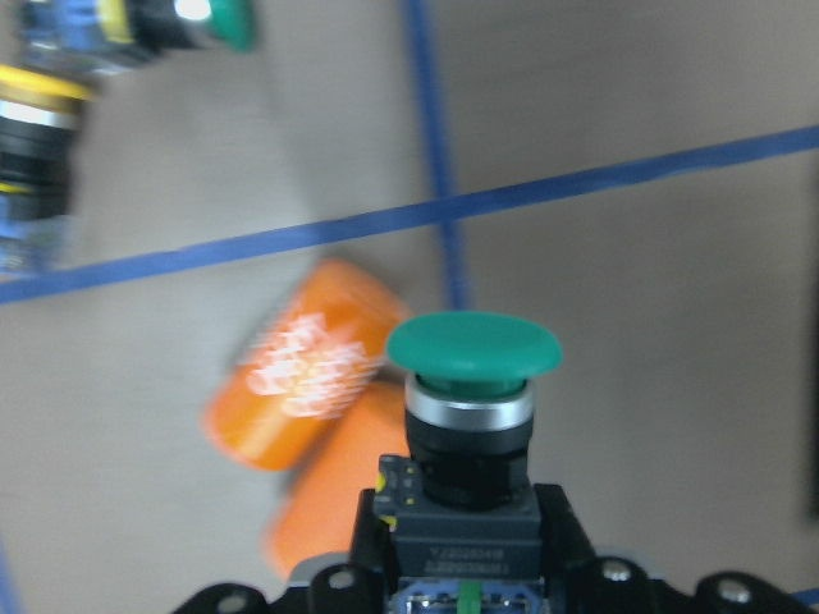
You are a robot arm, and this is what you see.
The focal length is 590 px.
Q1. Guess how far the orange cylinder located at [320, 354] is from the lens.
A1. approx. 248 millimetres

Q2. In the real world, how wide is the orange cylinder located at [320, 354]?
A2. approx. 48 millimetres

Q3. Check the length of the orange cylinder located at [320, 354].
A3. approx. 99 millimetres

